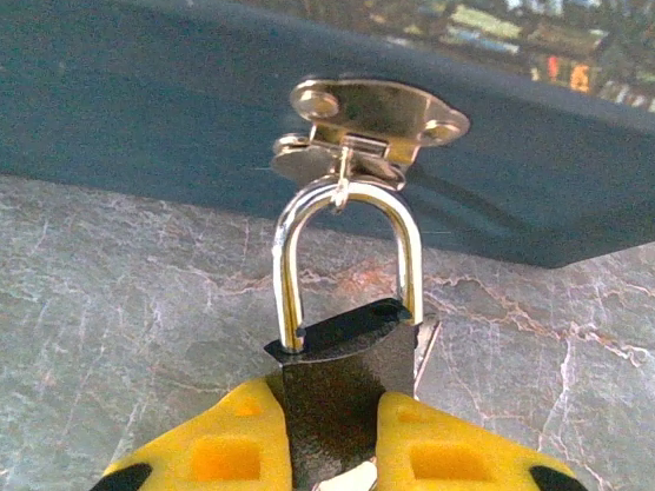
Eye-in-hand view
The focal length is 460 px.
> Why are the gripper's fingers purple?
The gripper's fingers are yellow with black parts, not purple.
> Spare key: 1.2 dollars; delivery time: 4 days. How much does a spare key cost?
A spare key costs 1.2 dollars.
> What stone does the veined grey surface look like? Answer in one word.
Marble
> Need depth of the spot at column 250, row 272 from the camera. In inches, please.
approx. 4.4 inches
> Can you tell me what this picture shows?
A gripper is holding a padlock whose shackle is hooked onto a shiny metal latch on a dark box.
